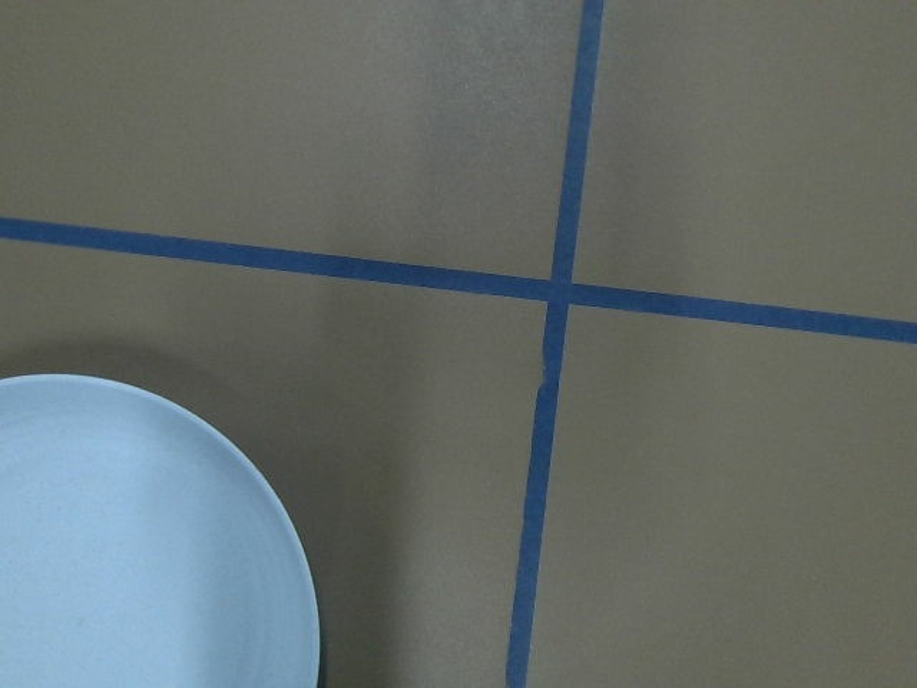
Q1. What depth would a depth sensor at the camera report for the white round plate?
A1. 30.3 cm

